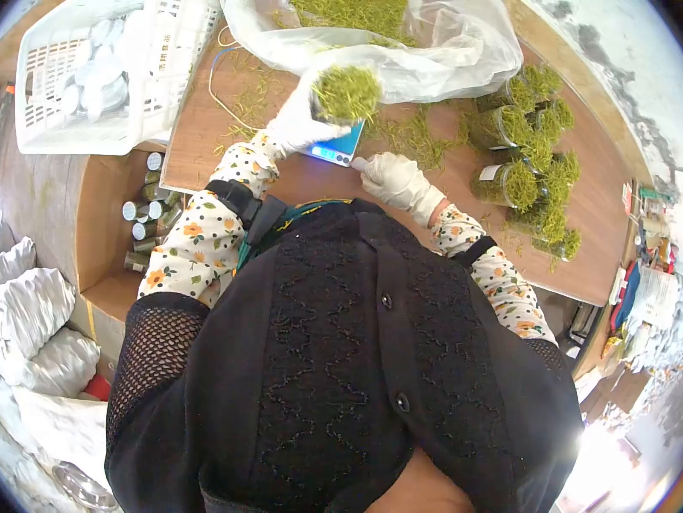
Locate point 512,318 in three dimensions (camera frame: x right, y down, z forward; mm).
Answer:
(207, 76, 263)

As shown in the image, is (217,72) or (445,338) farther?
(217,72)

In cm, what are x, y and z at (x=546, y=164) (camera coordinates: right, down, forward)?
(42.7, -18.6, 39.6)

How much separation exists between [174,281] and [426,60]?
48.6cm

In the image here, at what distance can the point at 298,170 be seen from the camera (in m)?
0.463

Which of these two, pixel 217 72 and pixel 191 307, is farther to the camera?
pixel 217 72

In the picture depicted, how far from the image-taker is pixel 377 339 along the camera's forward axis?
0.159 m

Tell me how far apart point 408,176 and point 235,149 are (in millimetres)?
263

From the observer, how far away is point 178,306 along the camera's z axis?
0.187 metres

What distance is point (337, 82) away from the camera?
0.292 meters

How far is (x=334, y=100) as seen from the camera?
0.296m

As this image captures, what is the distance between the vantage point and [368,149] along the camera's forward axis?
474 mm

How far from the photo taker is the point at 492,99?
431mm

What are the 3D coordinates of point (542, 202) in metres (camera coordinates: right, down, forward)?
(0.448, -0.116, 0.449)

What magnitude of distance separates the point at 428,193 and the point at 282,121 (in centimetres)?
24.0

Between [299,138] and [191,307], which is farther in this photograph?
[299,138]

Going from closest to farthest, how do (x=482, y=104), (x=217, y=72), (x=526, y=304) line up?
(x=526, y=304)
(x=217, y=72)
(x=482, y=104)

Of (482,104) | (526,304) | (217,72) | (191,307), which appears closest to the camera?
(191,307)

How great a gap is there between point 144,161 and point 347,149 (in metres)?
1.043

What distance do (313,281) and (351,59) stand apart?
0.371m

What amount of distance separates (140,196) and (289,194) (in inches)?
39.70

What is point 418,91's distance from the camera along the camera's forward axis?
36.3 cm

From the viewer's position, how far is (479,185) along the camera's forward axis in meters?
0.489
